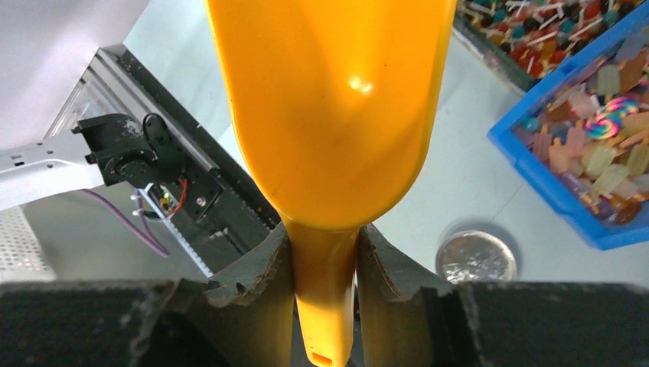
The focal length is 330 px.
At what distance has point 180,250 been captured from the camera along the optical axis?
530 mm

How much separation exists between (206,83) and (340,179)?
1.700 ft

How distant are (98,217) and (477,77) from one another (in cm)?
66.8

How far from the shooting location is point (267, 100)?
3.47 inches

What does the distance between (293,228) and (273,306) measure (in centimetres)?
2.8

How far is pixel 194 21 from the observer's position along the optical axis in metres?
0.56

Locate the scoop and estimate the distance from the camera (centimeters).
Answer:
(329,115), 9.0 centimeters

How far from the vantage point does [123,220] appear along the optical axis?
0.58 meters

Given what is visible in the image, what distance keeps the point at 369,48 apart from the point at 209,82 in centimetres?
51.7

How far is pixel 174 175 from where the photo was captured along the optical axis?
51.0 cm

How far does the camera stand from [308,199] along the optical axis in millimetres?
95

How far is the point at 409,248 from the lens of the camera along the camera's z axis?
0.41 meters

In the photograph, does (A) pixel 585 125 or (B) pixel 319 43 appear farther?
(A) pixel 585 125

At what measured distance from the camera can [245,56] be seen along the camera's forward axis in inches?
3.27

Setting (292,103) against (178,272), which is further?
(178,272)

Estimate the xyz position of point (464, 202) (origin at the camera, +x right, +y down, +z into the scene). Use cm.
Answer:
(16.5, 2.3, 39.5)

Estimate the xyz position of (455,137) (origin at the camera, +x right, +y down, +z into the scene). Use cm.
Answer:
(15.7, -5.7, 40.3)

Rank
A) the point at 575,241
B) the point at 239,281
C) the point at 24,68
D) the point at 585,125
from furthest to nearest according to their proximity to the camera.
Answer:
the point at 24,68 > the point at 575,241 > the point at 585,125 > the point at 239,281
